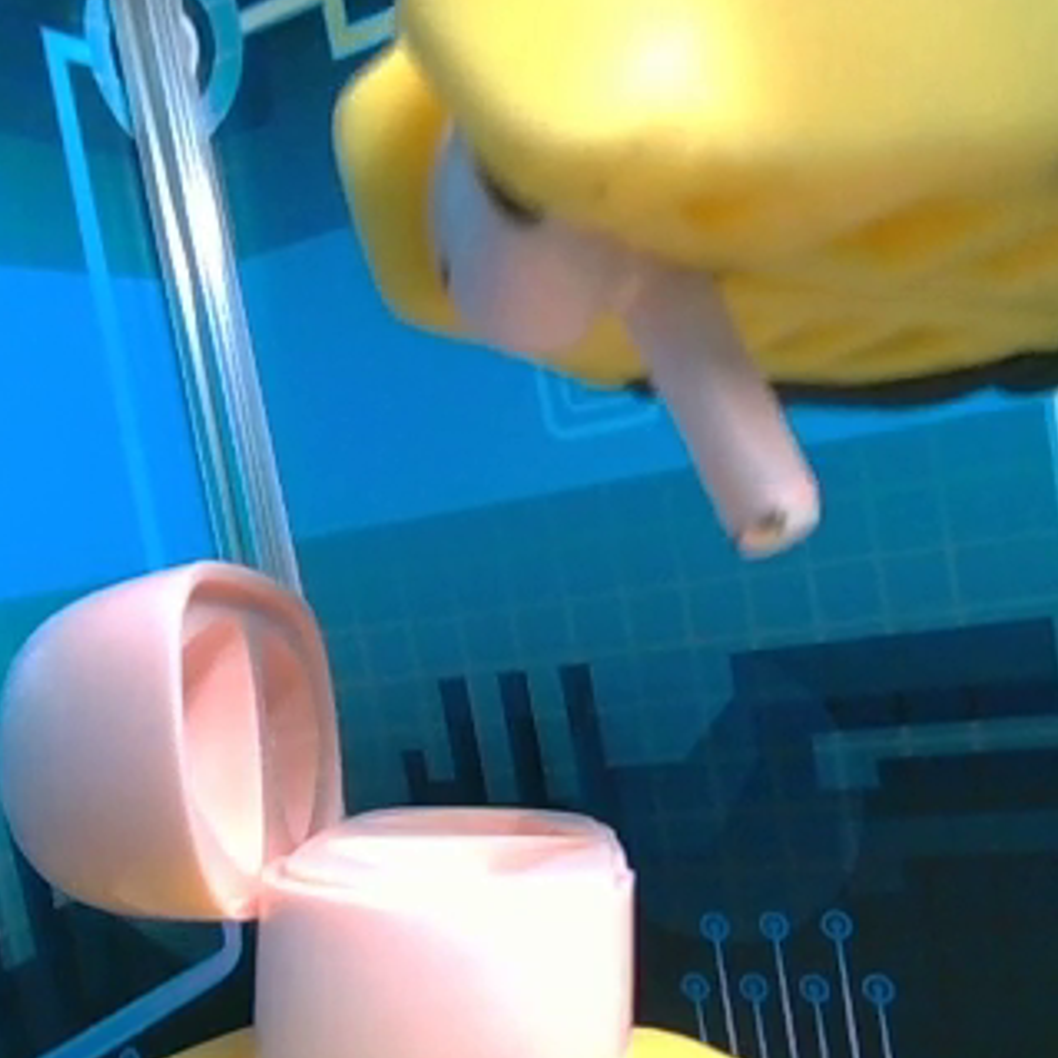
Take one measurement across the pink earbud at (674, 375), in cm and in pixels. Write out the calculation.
Real span ≈ 3.0 cm
Edge pixels: (431, 184), (817, 487)
Apparent span = √((817 − 431)² + (487 − 184)²) = 491 px
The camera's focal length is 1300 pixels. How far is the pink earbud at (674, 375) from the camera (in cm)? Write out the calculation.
Distance = focal length × real span ÷ apparent span = 1300 × 3.0 ÷ 491 = 7.9 cm
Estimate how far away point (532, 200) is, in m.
0.07
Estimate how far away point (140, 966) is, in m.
0.77
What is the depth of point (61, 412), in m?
0.76
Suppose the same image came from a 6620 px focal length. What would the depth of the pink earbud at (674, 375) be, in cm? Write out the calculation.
Distance = focal length × real span ÷ apparent span = 6620 × 3.0 ÷ 491 = 40.4 cm
